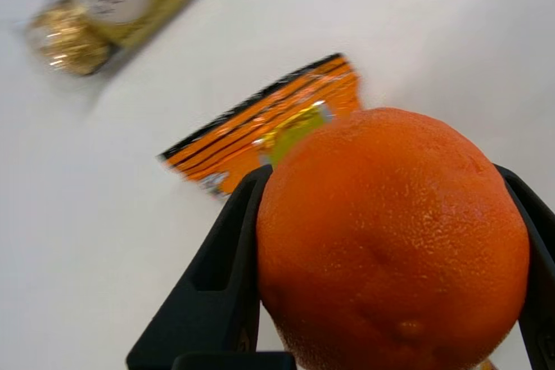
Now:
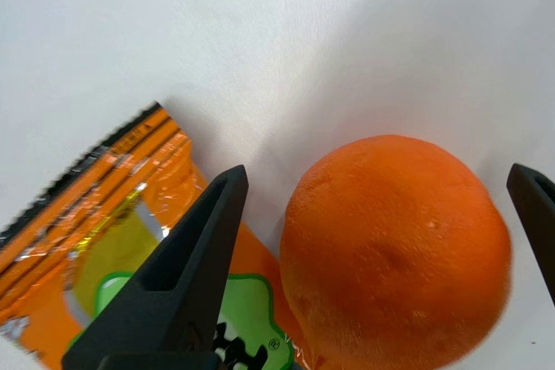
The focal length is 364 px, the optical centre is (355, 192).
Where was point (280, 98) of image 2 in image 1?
[415, 66]
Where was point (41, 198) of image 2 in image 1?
[258, 94]
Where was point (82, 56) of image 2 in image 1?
[296, 16]
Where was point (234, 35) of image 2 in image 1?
[396, 20]
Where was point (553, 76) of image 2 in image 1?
out of view
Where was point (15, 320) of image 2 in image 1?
[216, 174]
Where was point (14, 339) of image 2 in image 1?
[214, 185]
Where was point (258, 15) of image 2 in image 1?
[415, 10]
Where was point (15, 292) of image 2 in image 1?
[226, 152]
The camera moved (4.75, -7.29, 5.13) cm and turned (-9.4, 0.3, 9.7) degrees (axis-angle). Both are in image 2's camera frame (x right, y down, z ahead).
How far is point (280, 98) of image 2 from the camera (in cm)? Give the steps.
In image 1: (415, 66)
Lens distortion: small
Corrected for the turn = (415, 66) rotated by (9.4, -0.3, -9.7) degrees = (389, -14)
Shift in y = -14 - 98 = -112 px
Pixels from centre = -14 - 192 = -206 px
Depth = (focal length * move down - pixels from centre * move ahead) / shift = (364 * (-7.29) - (-206) * 5.13) / (-112) = (-2653.56 - (-1056.78)) / (-112) = -1596.78 / (-112) = 14.3 cm
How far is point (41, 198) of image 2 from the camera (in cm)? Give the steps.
In image 1: (258, 94)
Lens distortion: small
Corrected for the turn = (258, 94) rotated by (9.4, -0.3, -9.7) degrees = (229, 46)
Shift in x = 229 - 41 = 188 px
Pixels from centre = 229 - 355 = -126 px
Depth = (focal length * move right - pixels from centre * move ahead) / shift = (364 * 4.75 - (-126) * 5.13) / 188 = (1729 - (-646.38)) / 188 = 2375.38 / 188 = 12.6 cm
